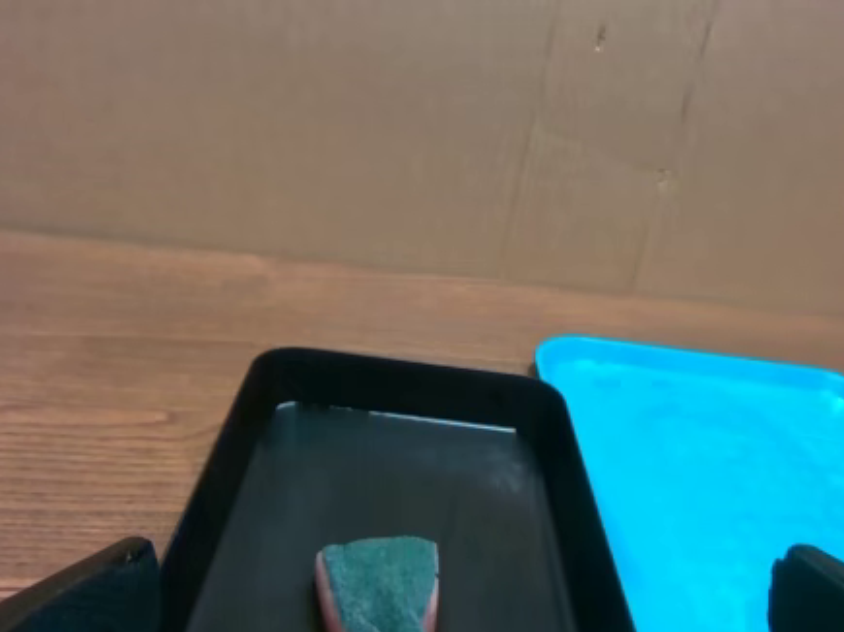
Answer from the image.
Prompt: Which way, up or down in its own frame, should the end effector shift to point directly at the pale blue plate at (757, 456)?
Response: down

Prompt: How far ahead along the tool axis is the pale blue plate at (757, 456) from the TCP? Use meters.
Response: 0.292 meters

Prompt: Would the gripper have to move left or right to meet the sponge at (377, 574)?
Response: left

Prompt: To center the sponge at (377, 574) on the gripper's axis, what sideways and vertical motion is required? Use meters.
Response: 0.039 meters to the left, 0.133 meters down

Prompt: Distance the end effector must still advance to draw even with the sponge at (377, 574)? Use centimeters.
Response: 13.0 centimeters

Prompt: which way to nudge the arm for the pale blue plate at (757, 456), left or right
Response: right

